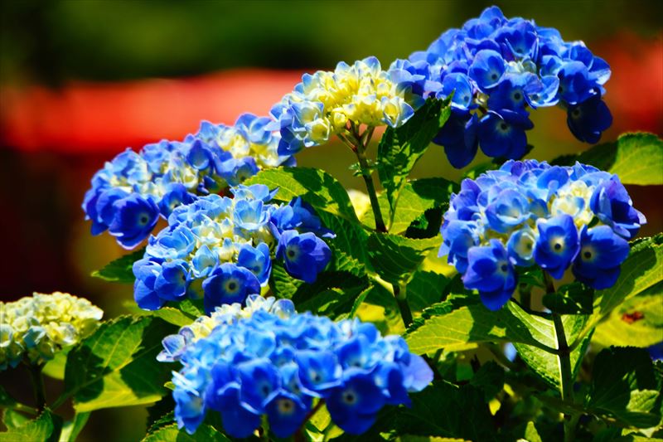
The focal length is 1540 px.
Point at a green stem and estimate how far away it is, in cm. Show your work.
Pixel: (370, 187)
Endpoints: (357, 143), (383, 232)
Apparent span = √((383 - 357)² + (232 - 143)²) = 93 px
Physical span ≈ 5.9 cm
Distance from the camera = focal length · physical span / apparent span = 1540 · 5.9 / 93 = 97.7 cm
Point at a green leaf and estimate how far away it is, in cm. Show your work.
Pixel: (475, 326)
Endpoints: (408, 329), (551, 324)
Apparent span = √((551 - 408)² + (329 - 324)²) = 143 px
Physical span ≈ 8.2 cm
Distance from the camera = focal length · physical span / apparent span = 1540 · 8.2 / 143 = 88.3 cm
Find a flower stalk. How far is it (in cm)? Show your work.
Pixel: (38, 385)
Endpoints: (35, 365), (42, 410)
Apparent span = √((42 - 35)² + (410 - 365)²) = 46 px
Physical span ≈ 3.1 cm
Distance from the camera = focal length · physical span / apparent span = 1540 · 3.1 / 46 = 103.8 cm
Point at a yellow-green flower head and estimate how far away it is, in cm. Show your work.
Pixel: (339, 104)
Endpoints: (279, 123), (400, 89)
Apparent span = √((400 - 279)² + (123 - 89)²) = 126 px
Physical span ≈ 7.9 cm
Distance from the camera = focal length · physical span / apparent span = 1540 · 7.9 / 126 = 96.6 cm
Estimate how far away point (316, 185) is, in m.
0.982
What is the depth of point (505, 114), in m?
0.979
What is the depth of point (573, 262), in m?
0.845
